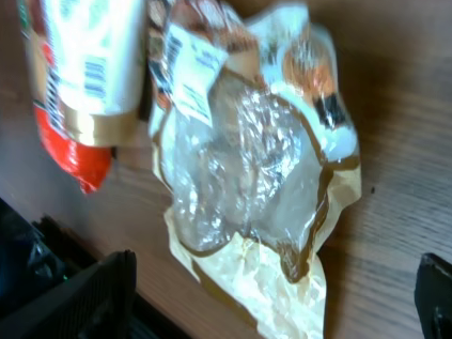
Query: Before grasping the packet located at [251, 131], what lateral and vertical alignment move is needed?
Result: Left 0.4 inches and up 0.6 inches
